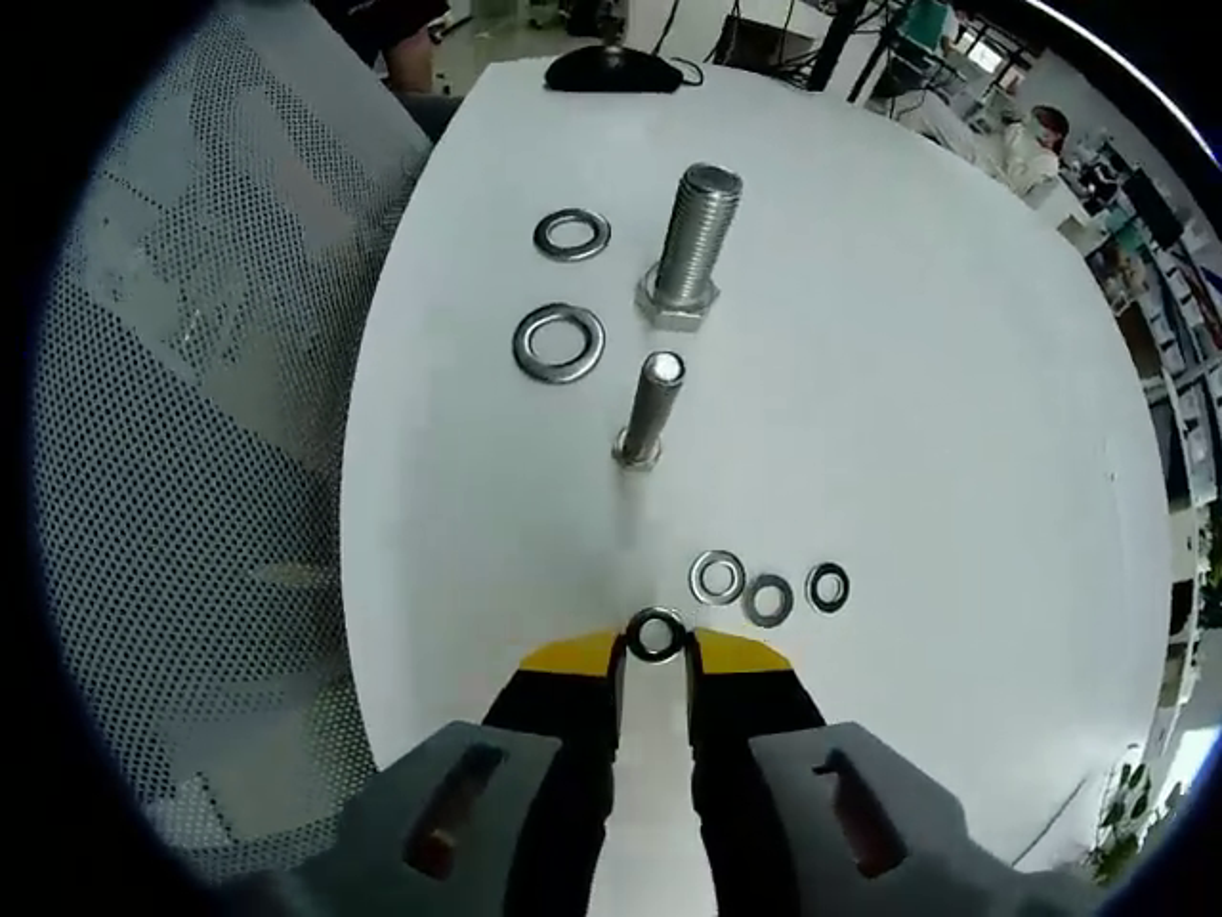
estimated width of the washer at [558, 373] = 0.035m
